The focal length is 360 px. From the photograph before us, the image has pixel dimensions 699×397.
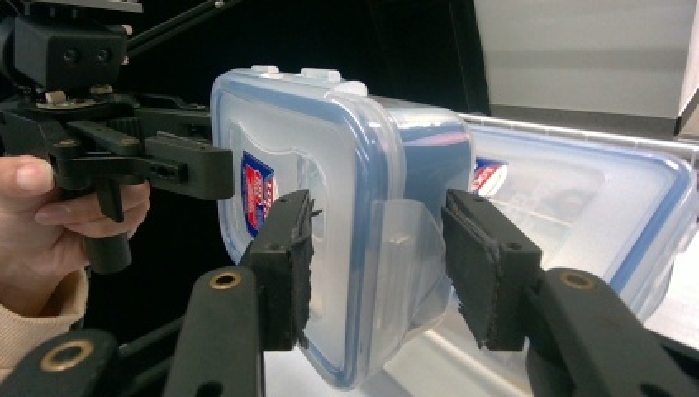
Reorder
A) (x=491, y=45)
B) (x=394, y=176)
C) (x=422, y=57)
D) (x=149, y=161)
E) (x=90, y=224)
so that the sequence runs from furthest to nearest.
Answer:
1. (x=491, y=45)
2. (x=422, y=57)
3. (x=90, y=224)
4. (x=149, y=161)
5. (x=394, y=176)

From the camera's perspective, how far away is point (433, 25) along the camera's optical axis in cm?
120.9

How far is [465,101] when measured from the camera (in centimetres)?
131.9

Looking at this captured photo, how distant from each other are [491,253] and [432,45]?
4.370 ft

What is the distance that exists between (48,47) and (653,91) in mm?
1685

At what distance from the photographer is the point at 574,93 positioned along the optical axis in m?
1.49

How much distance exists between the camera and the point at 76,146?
5.98 inches

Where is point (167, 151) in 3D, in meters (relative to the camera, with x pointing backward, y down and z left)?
(-0.159, -0.021, 0.081)

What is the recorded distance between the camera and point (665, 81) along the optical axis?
4.050ft

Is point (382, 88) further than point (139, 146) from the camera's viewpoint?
Yes

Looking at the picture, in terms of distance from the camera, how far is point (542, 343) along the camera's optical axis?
6.6 centimetres

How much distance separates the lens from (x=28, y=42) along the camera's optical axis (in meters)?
0.17

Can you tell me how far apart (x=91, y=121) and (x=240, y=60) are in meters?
1.02

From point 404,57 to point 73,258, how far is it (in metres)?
1.33

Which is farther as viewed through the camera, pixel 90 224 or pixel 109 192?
pixel 90 224

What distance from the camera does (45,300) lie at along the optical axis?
262mm

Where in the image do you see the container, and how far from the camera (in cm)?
(329, 149), 9.5 cm

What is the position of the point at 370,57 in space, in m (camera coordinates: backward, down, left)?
(-1.402, -0.553, -0.084)
